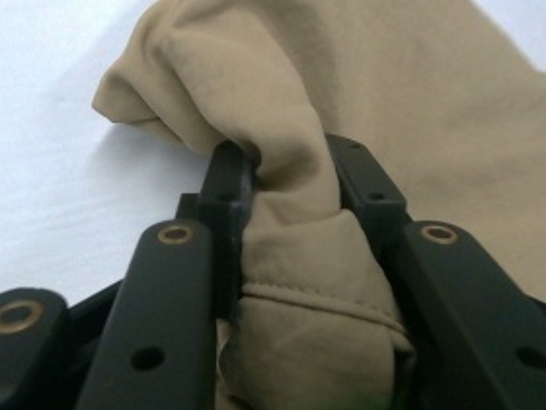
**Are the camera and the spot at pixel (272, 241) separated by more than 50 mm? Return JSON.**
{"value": true}

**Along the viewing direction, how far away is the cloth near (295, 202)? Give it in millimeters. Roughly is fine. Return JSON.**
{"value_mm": 86}

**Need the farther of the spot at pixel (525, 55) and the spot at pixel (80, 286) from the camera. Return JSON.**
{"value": "spot at pixel (525, 55)"}

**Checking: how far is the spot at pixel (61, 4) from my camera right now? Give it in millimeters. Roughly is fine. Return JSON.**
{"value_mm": 133}

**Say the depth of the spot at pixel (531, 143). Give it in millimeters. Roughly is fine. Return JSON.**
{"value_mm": 155}

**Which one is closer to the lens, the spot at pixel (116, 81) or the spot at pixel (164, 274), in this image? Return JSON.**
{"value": "spot at pixel (164, 274)"}

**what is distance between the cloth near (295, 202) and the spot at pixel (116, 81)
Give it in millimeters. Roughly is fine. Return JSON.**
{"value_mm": 61}

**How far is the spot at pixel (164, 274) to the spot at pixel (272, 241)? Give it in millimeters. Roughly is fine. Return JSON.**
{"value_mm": 21}

